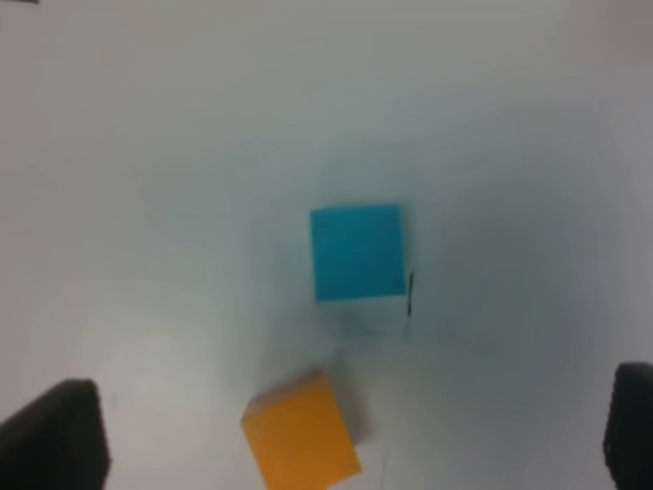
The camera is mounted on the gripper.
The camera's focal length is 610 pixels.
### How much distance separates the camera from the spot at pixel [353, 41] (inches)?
approximately 12.8 inches

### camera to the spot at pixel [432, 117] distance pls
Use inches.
approximately 12.6 inches

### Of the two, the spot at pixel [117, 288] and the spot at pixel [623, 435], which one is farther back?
the spot at pixel [117, 288]

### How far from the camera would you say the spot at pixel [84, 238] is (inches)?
approximately 12.0 inches

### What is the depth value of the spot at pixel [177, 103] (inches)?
approximately 12.4 inches

